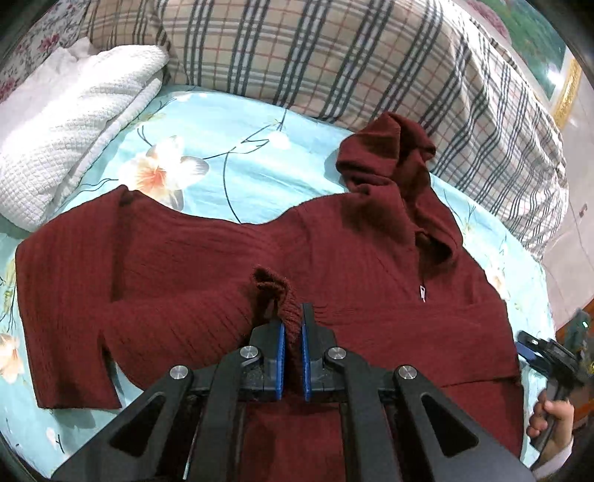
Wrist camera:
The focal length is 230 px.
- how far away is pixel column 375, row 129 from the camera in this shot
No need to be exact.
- Around 27 centimeters
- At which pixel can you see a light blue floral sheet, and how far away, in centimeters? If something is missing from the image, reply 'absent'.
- column 238, row 136, 28 centimeters
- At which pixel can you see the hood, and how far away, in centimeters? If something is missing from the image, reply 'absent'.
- column 389, row 156, 27 centimeters
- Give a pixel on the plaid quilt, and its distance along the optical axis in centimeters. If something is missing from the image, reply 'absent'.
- column 334, row 55, 24 centimeters
